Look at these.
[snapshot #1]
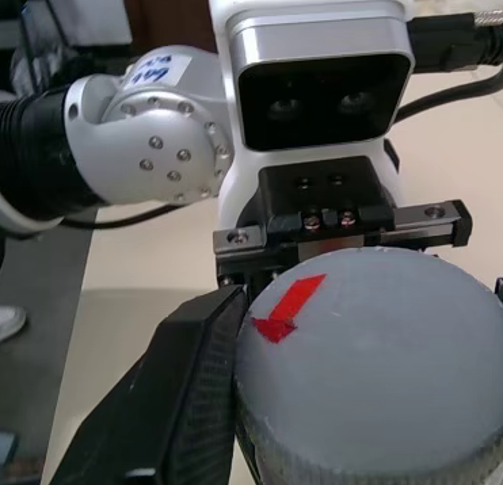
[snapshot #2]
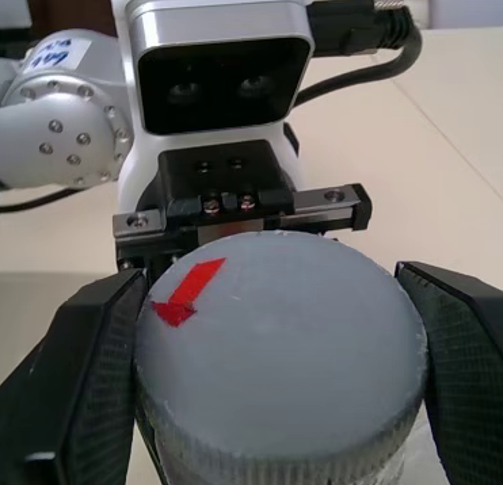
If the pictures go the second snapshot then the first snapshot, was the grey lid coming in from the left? yes
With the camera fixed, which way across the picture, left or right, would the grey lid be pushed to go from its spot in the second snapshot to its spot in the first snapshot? right
